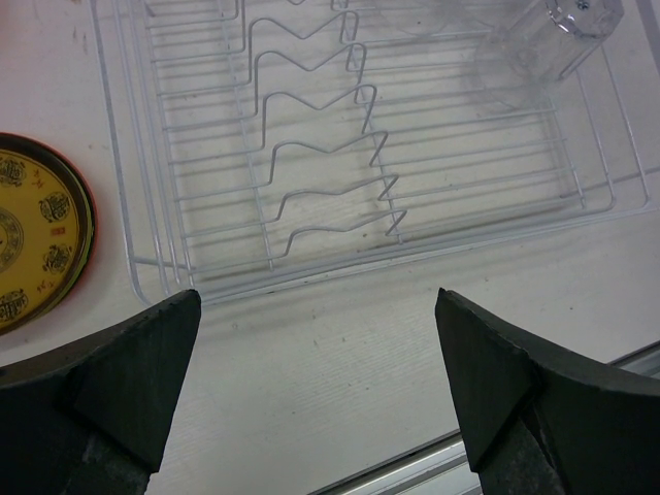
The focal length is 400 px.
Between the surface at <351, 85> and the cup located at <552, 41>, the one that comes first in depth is the cup located at <552, 41>.
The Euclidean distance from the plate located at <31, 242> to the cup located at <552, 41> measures 0.423 m.
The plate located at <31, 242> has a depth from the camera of 0.292 m.
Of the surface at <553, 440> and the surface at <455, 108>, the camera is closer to the surface at <553, 440>.
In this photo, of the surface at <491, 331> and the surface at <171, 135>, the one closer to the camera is the surface at <491, 331>.
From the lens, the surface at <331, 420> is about 0.334 m away.
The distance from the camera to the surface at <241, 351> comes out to 0.328 m.
